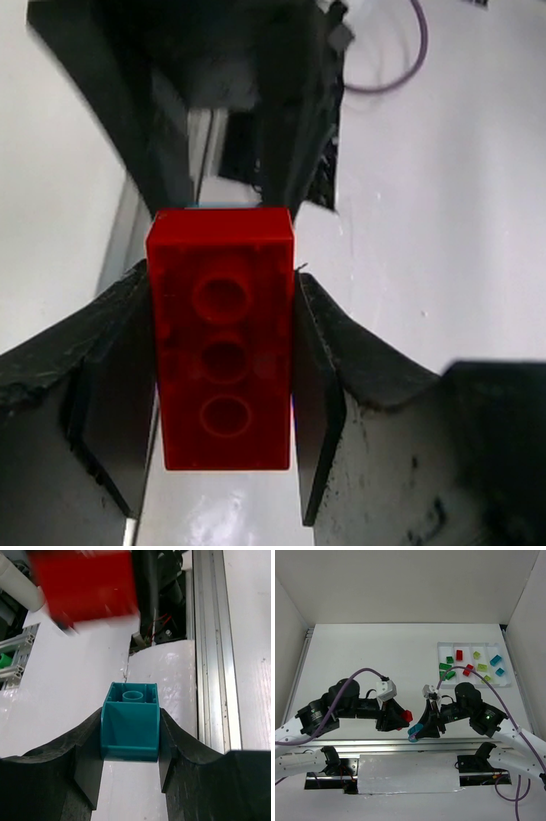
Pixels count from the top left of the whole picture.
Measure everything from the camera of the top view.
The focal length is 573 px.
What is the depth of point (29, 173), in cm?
46.9
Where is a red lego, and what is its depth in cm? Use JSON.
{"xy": [220, 341], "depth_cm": 12.9}
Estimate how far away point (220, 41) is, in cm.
19.0
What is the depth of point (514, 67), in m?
0.70
